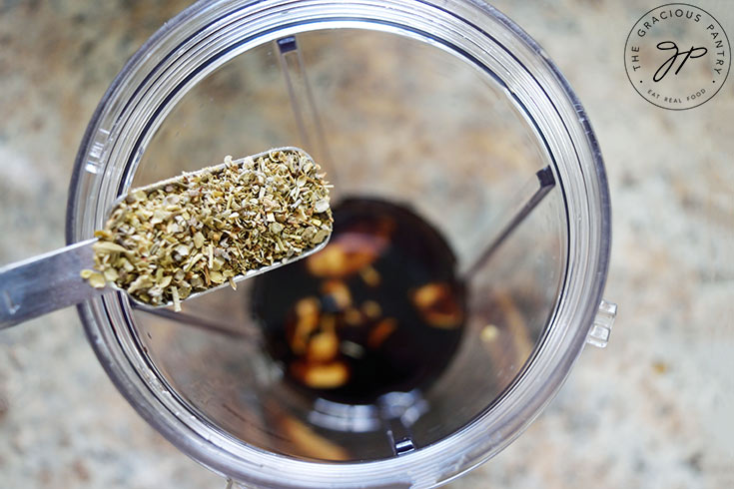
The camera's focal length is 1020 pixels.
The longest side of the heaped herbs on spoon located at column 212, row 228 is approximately five centimetres.
